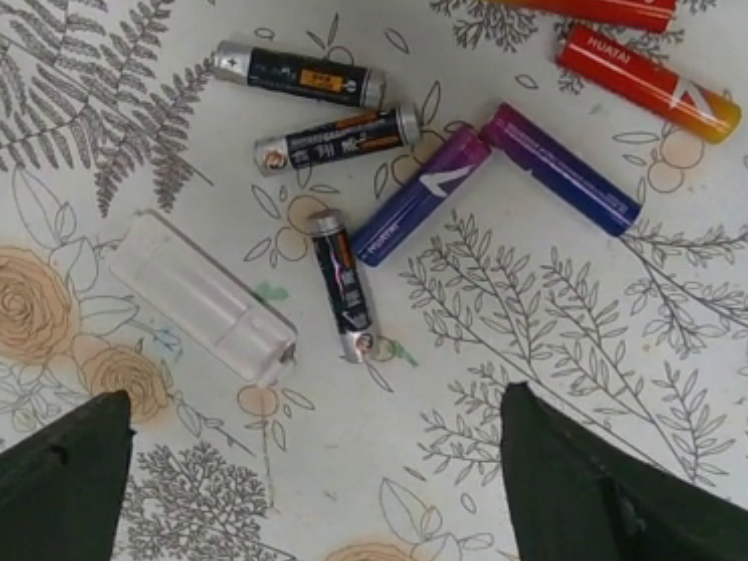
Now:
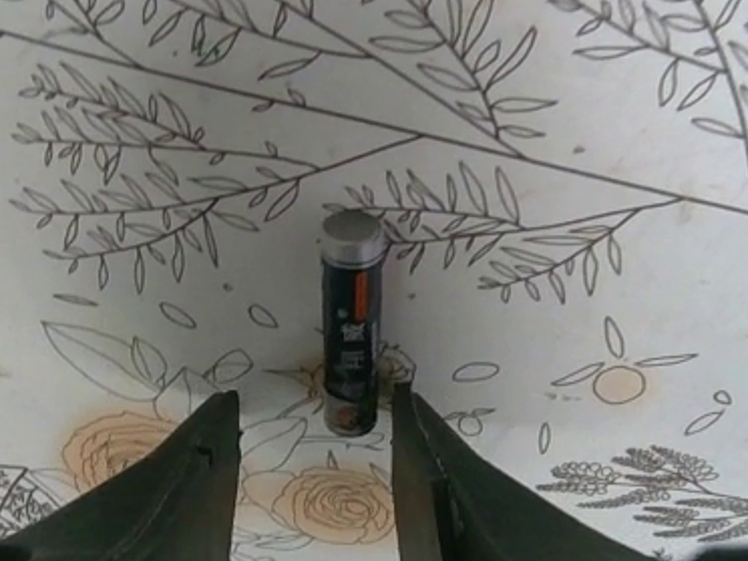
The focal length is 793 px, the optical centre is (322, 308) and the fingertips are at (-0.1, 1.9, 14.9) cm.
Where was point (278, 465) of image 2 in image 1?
out of view
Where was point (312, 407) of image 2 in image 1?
out of view
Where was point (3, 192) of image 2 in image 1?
[419, 406]
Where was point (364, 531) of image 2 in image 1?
out of view
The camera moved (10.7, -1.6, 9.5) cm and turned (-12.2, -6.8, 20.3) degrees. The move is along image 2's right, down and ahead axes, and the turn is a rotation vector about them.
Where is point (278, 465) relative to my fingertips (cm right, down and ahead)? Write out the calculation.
In image 1: out of view, so can't triangulate
Depth by eye ≈ 16.5 cm
Right of the camera = (x - centre x) × depth / focal length = (278 - 322) × 16.5 / 793 = -0.9 cm
Down from the camera = (y - centre y) × depth / focal length = (465 - 308) × 16.5 / 793 = 3.3 cm
Offset = (right, down, depth) - fingertips = (-0.9, 3.3, 16.5) - (-0.1, 1.9, 14.9) = (-0.8, 1.4, 1.6) cm
Between the fingers? no
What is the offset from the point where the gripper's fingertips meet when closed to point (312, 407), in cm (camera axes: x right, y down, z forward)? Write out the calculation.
In image 1: out of view, so can't triangulate
Depth by eye ≈ 15.4 cm
Right of the camera = (x - centre x) × depth / focal length = (312 - 322) × 15.4 / 793 = -0.2 cm
Down from the camera = (y - centre y) × depth / focal length = (407 - 308) × 15.4 / 793 = 1.9 cm
Offset = (right, down, depth) - fingertips = (-0.2, 1.9, 15.4) - (-0.1, 1.9, 14.9) = (-0.1, 0.0, 0.5) cm
Between the fingers? yes
